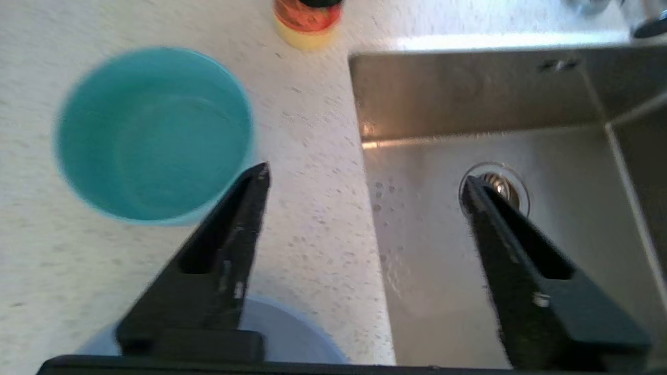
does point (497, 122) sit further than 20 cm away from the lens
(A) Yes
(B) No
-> (A)
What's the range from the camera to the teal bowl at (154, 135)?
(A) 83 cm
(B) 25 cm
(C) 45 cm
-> (B)
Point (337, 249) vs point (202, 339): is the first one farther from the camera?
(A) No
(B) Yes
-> (B)
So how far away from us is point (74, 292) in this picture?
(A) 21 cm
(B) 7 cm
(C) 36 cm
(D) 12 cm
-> (A)
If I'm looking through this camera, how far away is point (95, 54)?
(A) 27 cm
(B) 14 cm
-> (A)
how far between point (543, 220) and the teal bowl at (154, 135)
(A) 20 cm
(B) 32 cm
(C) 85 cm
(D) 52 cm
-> (D)
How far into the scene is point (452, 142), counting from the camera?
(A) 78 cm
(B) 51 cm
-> (B)
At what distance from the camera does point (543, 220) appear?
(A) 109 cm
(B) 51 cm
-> (B)
